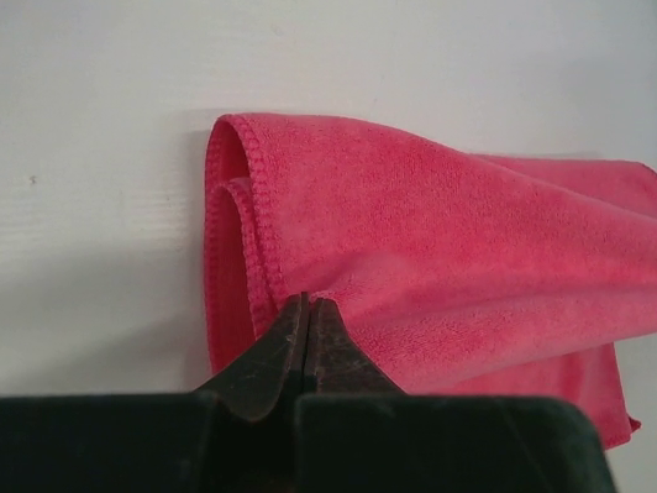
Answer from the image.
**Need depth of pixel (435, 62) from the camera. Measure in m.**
0.267 m

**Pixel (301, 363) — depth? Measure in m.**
0.093 m

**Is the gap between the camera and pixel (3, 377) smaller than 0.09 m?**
No

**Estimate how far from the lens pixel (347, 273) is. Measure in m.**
0.169 m

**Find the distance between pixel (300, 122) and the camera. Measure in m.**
0.183 m

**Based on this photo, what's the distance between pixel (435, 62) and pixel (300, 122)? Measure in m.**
0.122 m

